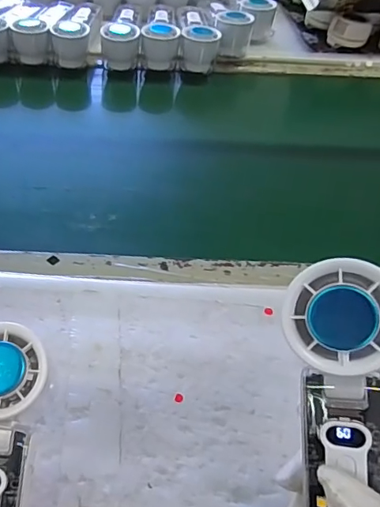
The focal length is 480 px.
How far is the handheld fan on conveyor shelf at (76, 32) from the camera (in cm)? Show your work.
Edge pixels: (84, 4), (63, 69)
Physical size ~ 10.8 cm
Apparent size = sqrt((84 - 63)**2 + (69 - 4)**2) = 68 px
Depth = focal length * physical size / apparent size = 480 * 10.8 / 68 = 76.2 cm
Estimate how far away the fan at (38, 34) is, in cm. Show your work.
Edge pixels: (38, 8), (38, 65)
Physical size ~ 9.0 cm
Apparent size = 65 - 8 = 57 px
Depth = focal length * physical size / apparent size = 480 * 9.0 / 57 = 75.8 cm
